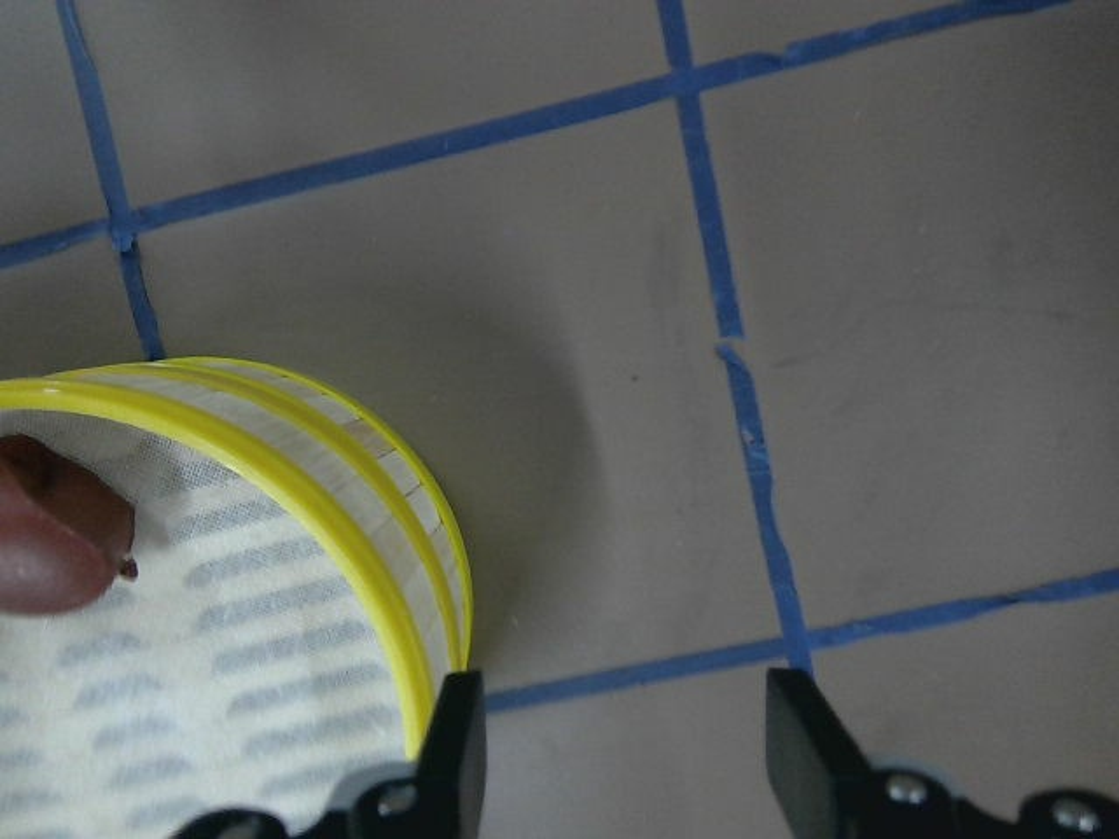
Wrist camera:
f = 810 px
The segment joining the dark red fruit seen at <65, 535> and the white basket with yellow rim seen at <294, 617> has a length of 8 cm.
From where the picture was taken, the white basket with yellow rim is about 28 cm away.
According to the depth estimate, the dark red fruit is 24 cm from the camera.
